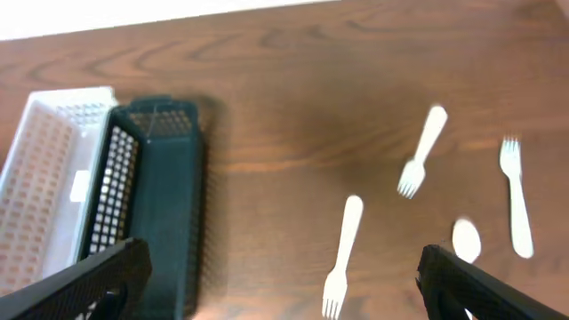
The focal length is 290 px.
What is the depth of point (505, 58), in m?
0.487
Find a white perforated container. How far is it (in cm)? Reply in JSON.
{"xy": [48, 169], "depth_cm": 41.4}
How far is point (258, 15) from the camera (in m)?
0.563
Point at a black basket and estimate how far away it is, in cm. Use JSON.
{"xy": [147, 181], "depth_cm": 43.8}
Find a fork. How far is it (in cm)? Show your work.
Location: (510, 156)
Endpoints: (507, 138), (523, 257)
Size in pixels = √((523 − 507)² + (257 − 138)²) = 120 px
Real size ≈ 17.1 cm
Distance from the camera = focal length × real size ÷ size in pixels = 290 × 17.1 ÷ 120 = 41.3 cm
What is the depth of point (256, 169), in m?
0.441
